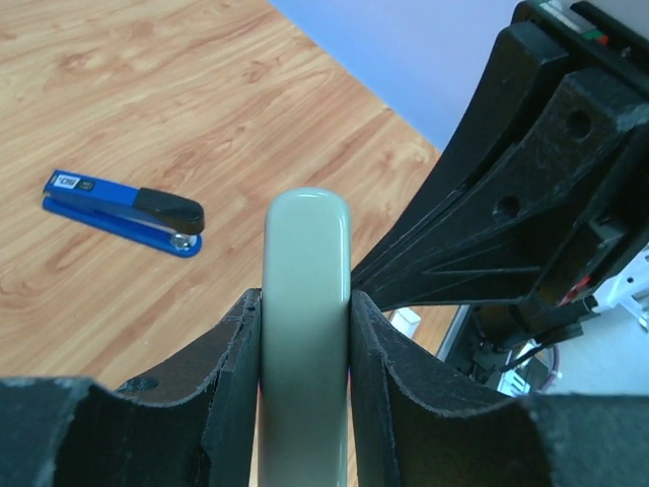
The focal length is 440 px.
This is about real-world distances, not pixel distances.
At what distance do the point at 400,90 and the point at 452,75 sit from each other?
97 mm

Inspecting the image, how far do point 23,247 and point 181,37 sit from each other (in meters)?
0.37

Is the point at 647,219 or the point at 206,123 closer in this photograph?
the point at 647,219

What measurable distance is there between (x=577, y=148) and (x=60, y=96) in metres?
0.53

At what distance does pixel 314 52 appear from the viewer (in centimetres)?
72.7

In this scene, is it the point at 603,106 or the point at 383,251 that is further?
the point at 383,251

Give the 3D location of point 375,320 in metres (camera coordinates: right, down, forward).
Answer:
(0.013, 0.020, 0.116)

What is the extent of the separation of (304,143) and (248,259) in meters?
0.21

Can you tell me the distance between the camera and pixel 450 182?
0.16 meters

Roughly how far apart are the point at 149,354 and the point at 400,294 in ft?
0.96

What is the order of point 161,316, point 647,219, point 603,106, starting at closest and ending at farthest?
point 603,106
point 647,219
point 161,316

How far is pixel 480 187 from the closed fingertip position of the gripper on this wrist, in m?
0.07

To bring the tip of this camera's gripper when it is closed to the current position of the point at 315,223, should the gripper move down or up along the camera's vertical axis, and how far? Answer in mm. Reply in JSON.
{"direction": "up", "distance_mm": 25}

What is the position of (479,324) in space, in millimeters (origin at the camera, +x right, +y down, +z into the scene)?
(196, 102, 561)

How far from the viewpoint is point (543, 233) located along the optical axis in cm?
16.1

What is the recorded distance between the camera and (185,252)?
445mm

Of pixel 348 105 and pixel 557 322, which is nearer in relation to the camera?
pixel 557 322

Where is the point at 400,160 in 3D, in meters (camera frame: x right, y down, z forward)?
(0.116, -0.127, 0.681)

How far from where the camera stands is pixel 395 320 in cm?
51.8

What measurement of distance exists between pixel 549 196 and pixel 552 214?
0.02 m

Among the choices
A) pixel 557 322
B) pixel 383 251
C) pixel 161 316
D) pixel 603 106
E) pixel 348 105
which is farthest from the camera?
pixel 348 105

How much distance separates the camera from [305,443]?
0.13 meters

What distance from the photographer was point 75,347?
365 mm

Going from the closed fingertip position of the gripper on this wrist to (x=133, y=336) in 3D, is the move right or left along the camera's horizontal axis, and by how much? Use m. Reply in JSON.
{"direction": "left", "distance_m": 0.167}

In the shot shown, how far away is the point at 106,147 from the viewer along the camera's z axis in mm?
471

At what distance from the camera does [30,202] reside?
1.334 feet

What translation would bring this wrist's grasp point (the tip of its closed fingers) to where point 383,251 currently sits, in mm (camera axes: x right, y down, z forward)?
(30, -16, 27)
